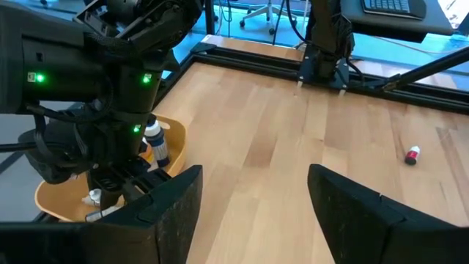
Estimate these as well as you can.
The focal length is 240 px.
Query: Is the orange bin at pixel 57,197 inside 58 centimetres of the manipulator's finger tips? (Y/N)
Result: Y.
